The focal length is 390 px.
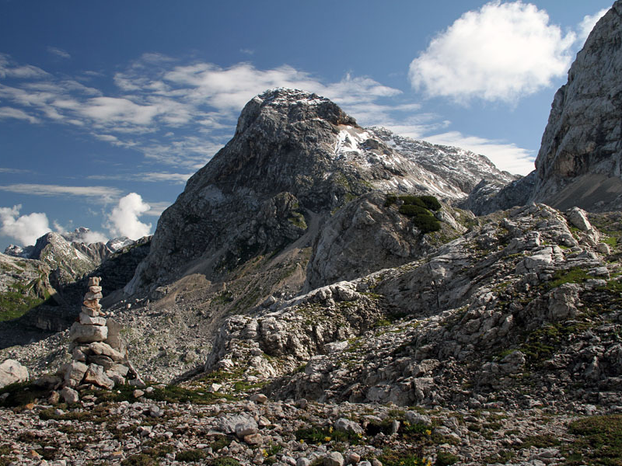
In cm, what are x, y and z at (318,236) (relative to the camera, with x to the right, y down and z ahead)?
(119, 59, 6093)

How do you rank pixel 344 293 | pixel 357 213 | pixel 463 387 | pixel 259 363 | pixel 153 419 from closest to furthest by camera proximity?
pixel 153 419, pixel 463 387, pixel 259 363, pixel 344 293, pixel 357 213

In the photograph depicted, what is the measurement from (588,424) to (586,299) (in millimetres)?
7756

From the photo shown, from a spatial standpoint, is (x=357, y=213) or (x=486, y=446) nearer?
(x=486, y=446)

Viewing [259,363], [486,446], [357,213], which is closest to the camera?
[486,446]

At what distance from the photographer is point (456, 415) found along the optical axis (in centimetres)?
1319

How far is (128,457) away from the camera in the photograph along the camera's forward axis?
10.2 meters

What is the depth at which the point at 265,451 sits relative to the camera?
1070 cm

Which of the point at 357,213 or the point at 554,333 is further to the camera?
the point at 357,213

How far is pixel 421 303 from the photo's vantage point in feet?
97.7

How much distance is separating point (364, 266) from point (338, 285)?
1679cm

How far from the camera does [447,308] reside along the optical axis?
87.8 ft

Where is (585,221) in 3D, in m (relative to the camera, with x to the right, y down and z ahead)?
(24.37, -0.98, 34.16)

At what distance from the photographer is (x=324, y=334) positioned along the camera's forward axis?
28927mm

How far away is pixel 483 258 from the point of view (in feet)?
98.7

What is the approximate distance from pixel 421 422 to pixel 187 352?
6687cm

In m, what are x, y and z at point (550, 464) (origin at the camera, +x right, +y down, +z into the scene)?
(5.78, 5.59, 9.29)

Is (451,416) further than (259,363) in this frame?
No

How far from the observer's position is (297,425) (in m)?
12.6

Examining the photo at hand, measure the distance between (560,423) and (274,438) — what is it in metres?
8.67

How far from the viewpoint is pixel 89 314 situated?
17813 millimetres

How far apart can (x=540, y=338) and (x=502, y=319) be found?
2149 millimetres

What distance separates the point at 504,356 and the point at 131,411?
14.4 m
